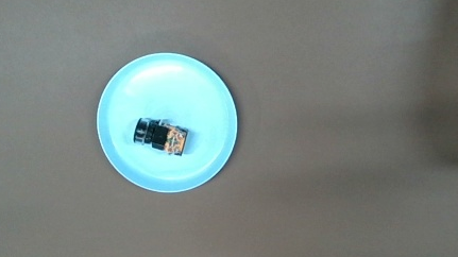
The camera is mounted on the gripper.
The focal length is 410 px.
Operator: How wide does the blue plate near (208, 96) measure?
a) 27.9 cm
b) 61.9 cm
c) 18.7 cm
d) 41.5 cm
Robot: c) 18.7 cm
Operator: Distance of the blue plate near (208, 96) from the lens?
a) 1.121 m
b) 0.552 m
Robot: b) 0.552 m
